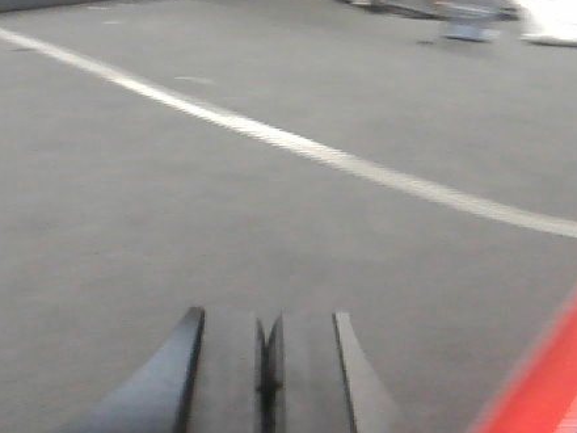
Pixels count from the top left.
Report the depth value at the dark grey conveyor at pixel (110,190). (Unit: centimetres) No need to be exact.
About 45 cm.

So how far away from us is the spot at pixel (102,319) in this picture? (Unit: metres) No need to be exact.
About 0.34 m.

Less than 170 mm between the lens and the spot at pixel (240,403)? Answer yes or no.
Yes.

